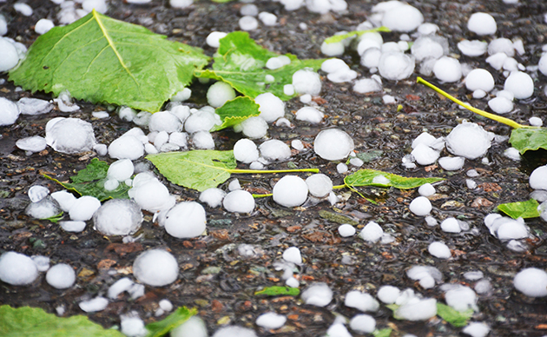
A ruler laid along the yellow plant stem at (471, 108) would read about 5.1 cm.
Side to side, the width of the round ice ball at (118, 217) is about 1.7 cm.
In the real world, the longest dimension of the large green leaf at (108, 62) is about 8.6 cm.
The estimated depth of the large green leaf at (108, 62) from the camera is 33.3 cm.
